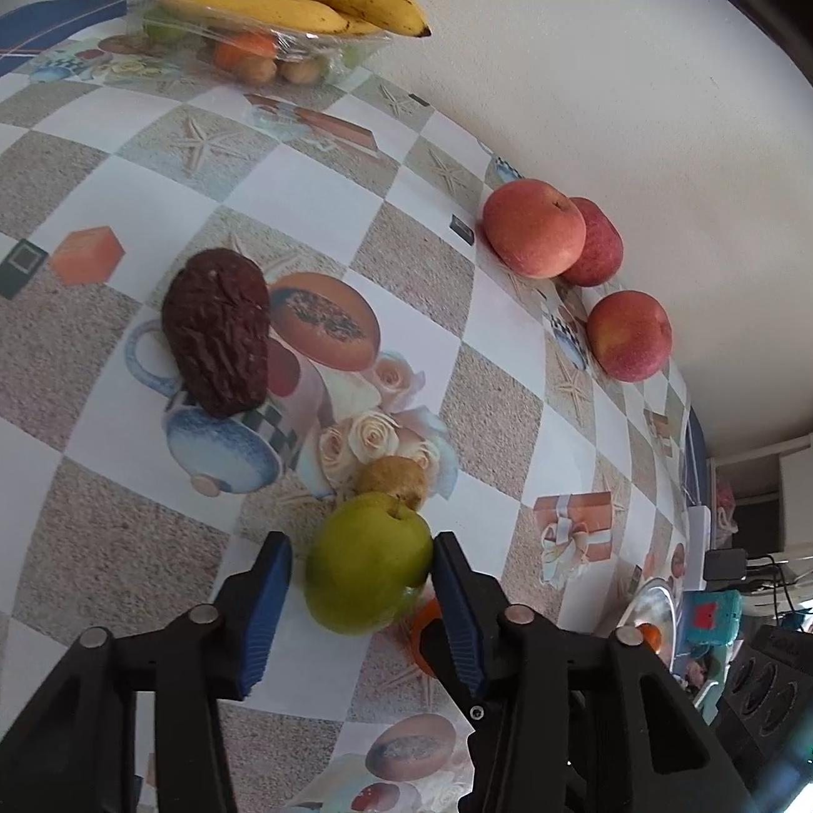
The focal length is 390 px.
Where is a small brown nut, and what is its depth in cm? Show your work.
Pixel: (393, 475)
Edges: (362, 469), (427, 488)
Span in pixels = √((427 − 362)² + (488 − 469)²) = 68 px
Actual span ≈ 2.5 cm
Depth = focal length × actual span / span in pixels = 390 × 2.5 / 68 = 14.3 cm
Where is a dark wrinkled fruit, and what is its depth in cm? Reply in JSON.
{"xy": [216, 306], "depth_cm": 10.4}
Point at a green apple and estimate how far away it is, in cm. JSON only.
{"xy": [372, 551], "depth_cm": 10.7}
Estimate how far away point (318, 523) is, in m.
0.14
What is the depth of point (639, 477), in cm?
26.2
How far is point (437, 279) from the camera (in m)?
0.19
